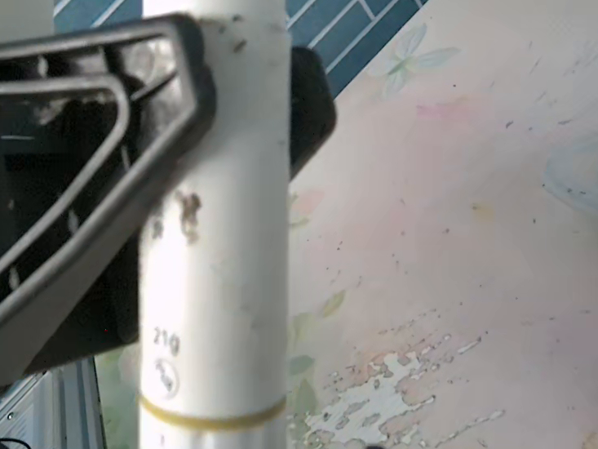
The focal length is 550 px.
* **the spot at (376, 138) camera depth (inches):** 23.0
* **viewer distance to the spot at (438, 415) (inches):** 14.5
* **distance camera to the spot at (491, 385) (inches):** 14.3
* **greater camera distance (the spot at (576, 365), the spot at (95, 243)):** spot at (576, 365)
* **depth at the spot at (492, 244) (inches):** 16.7
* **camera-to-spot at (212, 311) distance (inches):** 3.3
